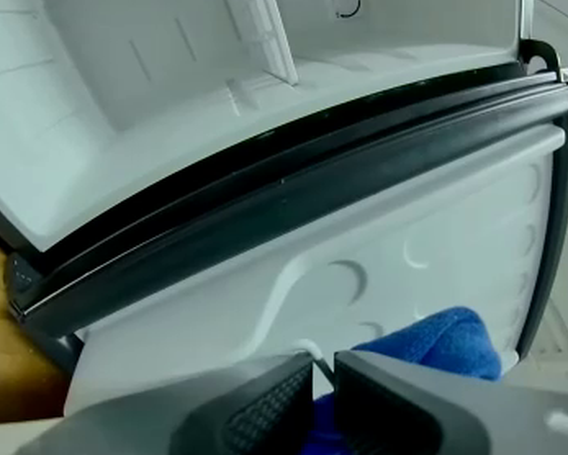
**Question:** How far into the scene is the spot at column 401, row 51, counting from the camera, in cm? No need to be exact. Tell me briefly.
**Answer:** I'd say 16cm.

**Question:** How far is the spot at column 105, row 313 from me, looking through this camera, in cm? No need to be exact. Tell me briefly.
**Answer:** 13cm, roughly.

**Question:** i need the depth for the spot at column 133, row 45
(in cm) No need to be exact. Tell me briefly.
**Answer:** 24cm from the camera.

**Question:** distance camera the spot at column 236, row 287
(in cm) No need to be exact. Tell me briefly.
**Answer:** Around 11cm.

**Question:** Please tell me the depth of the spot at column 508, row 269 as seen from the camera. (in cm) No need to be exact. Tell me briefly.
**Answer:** That's 17cm.

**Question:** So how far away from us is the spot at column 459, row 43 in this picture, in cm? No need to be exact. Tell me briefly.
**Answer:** Its depth is about 15cm.

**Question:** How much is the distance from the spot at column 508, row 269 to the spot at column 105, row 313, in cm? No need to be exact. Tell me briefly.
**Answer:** Roughly 31cm.

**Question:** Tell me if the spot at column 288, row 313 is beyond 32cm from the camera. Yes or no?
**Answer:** No

